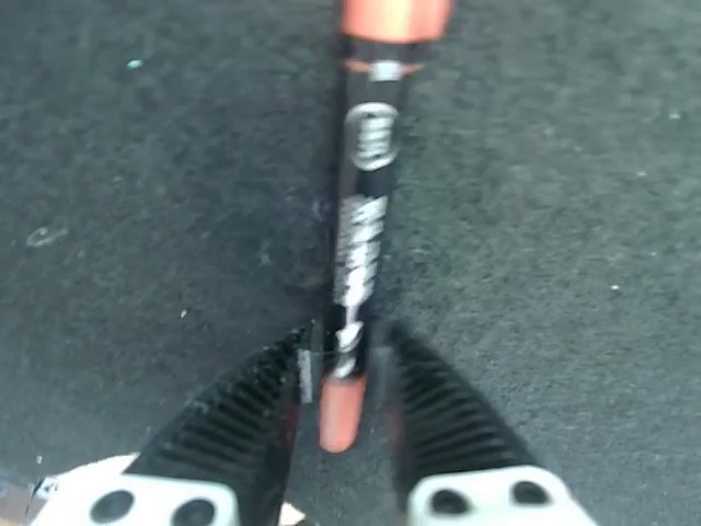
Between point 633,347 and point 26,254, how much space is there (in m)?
0.162

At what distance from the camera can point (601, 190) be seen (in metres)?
0.105

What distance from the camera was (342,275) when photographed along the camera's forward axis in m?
0.120

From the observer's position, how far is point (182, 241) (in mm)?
124

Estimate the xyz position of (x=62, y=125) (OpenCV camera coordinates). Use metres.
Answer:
(-0.066, -0.030, 0.109)

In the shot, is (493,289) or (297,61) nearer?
(297,61)

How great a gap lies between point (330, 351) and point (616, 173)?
79mm

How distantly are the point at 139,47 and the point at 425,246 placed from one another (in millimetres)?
73

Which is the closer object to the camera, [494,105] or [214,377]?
[494,105]

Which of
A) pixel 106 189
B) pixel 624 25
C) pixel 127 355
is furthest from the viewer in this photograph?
pixel 127 355

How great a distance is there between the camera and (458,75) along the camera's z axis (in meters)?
0.094

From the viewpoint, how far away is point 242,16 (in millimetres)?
91

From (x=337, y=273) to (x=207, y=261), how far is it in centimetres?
3.4

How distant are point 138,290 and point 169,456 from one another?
0.210ft

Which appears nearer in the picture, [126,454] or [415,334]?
[415,334]

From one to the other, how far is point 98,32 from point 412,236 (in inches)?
3.03

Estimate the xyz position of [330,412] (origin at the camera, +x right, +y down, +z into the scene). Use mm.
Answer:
(-9, 43, 141)

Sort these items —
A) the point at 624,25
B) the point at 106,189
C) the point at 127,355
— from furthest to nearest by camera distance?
the point at 127,355, the point at 106,189, the point at 624,25

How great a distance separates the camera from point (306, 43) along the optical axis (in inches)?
3.66

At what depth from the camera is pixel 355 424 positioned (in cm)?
14.6

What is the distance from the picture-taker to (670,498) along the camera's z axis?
0.551 ft

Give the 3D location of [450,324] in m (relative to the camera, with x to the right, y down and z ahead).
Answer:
(0.023, 0.016, 0.131)

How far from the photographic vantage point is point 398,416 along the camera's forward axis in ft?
0.321
